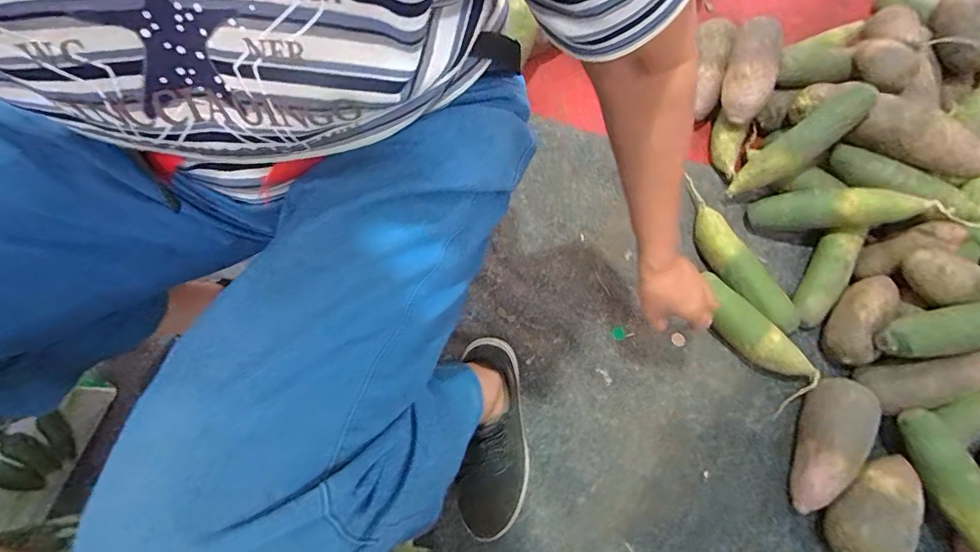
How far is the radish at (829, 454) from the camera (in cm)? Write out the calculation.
Edges: (841, 377), (807, 514)
Actual size ≈ 18.0 cm
Size in pixels = √((841 - 807)² + (514 - 377)²) = 141 px
Focal length ≈ 430 px
Distance from the camera = focal length × actual size / size in pixels = 430 × 18.0 / 141 = 54.9 cm
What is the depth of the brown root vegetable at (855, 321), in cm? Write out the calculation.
Edges: (878, 275), (842, 365)
Actual size ≈ 13.3 cm
Size in pixels = √((878 - 842)² + (365 - 275)²) = 97 px
Distance from the camera = focal length × actual size / size in pixels = 430 × 13.3 / 97 = 59.0 cm
